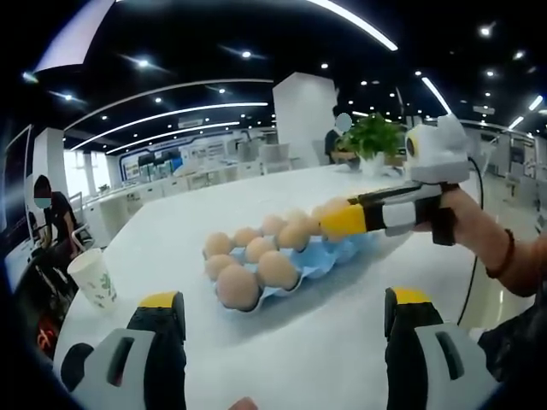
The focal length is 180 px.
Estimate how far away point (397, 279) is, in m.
0.184
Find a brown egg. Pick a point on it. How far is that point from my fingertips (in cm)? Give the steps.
Where the fingertips would meet: at (277, 278), depth ≈ 12.4 cm
Brown egg: at (276, 272), depth ≈ 17.0 cm
Forward = object depth − fingertip depth = 17.0 − 12.4 = 4.6 cm
Right of the fingertips ≈ -0.2 cm
Down from the fingertips ≈ 1.3 cm
Distance = √(forward² + right² + down²) = √(4.6² + (-0.2)² + 1.3²) = 4.8 cm
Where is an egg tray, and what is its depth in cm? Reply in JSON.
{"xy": [316, 260], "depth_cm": 21.9}
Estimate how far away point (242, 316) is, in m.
0.168
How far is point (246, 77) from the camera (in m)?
3.346
